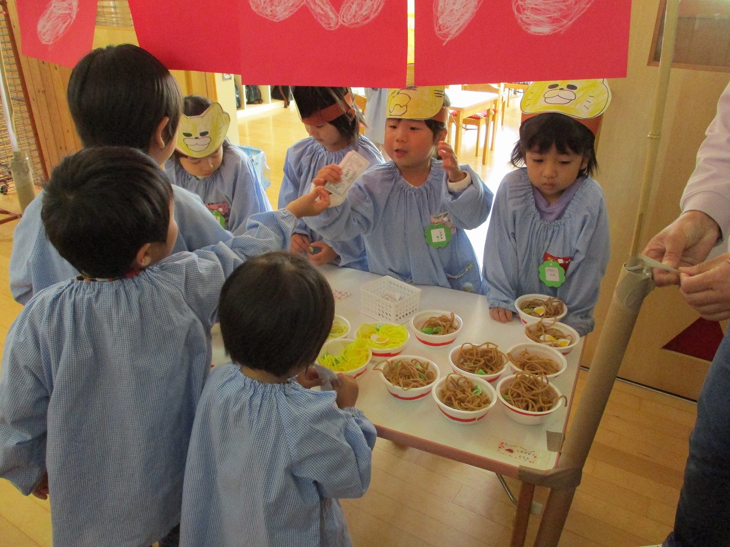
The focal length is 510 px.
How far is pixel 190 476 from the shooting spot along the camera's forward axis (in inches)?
41.7

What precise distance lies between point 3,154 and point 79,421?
463 centimetres

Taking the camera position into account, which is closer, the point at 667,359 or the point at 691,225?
the point at 691,225

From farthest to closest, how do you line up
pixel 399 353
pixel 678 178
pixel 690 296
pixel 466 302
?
pixel 678 178, pixel 466 302, pixel 399 353, pixel 690 296

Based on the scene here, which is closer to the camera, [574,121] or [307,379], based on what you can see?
[307,379]

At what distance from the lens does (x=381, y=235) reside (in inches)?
77.0

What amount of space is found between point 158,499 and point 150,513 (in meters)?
0.03

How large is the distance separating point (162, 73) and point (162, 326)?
0.65m

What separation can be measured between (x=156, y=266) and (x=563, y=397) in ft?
3.16

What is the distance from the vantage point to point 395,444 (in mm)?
2111

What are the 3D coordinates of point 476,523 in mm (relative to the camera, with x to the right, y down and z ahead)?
(392, 881, 1786)

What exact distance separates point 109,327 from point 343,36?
78 centimetres

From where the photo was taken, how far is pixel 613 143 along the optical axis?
2.17 meters

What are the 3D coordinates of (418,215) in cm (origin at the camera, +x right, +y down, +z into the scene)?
(20, -21, 188)

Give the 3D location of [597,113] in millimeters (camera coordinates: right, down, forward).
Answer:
(695, -479, 1516)

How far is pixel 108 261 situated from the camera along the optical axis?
97 cm

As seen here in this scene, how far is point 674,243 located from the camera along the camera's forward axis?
1.02 meters

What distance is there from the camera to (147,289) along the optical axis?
1.02m

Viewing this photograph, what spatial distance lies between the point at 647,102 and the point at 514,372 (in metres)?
1.41

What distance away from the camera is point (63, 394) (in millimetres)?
1004

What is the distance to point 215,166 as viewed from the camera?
2037mm

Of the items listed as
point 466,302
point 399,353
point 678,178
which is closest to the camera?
point 399,353

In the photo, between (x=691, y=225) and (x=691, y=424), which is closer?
(x=691, y=225)
